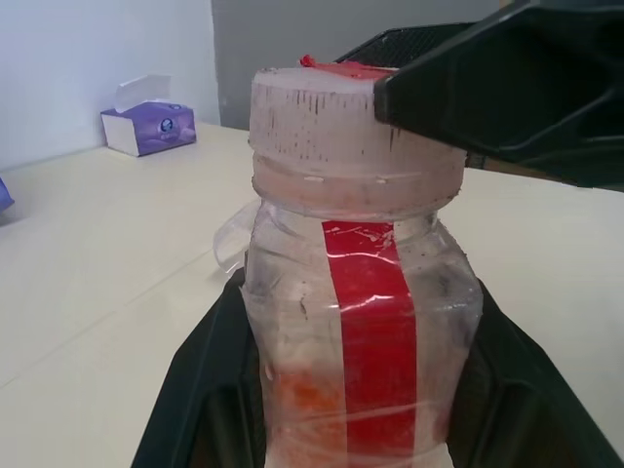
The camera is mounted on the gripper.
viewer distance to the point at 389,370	0.060 meters
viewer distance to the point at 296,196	0.061 meters
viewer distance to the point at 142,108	0.611 meters
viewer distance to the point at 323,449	0.066 meters
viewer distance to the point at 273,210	0.065 meters
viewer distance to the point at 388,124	0.053 meters
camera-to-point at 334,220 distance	0.061 meters
